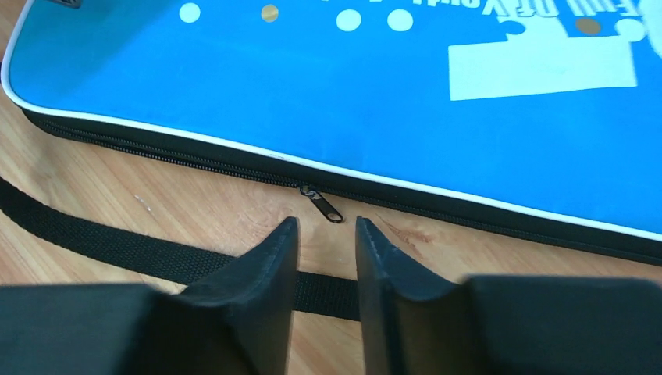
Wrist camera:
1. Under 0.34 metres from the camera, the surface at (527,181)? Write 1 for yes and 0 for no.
1
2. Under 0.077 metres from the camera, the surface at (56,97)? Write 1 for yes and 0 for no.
0
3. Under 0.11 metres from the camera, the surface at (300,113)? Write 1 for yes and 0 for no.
0
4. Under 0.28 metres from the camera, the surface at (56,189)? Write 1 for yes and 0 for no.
1
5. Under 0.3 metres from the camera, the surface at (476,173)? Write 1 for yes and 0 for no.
1
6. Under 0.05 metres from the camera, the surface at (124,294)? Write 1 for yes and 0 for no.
1
